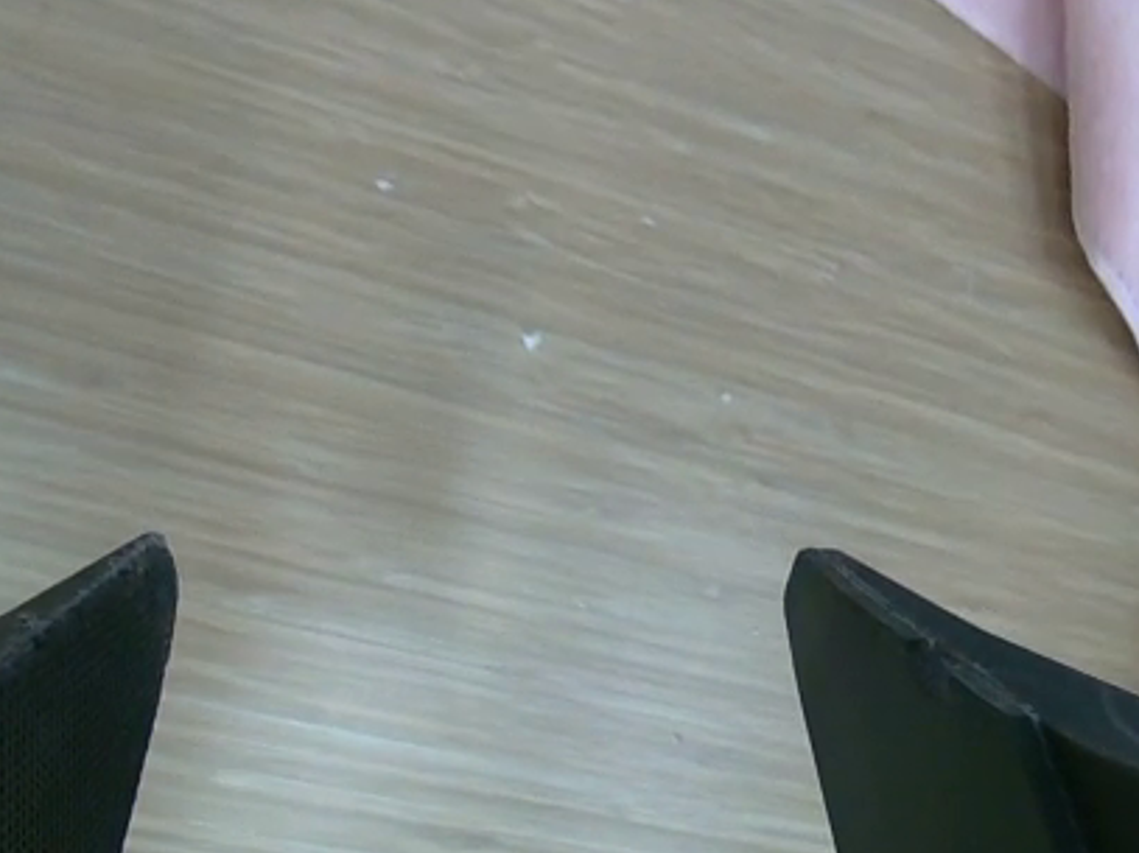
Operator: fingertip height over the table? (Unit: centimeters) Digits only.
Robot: 18.0
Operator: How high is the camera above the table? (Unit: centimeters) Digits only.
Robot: 32.6
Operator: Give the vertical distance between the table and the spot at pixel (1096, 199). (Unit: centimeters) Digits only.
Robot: 1.5
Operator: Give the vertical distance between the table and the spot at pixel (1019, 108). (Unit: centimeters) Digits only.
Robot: 0.0
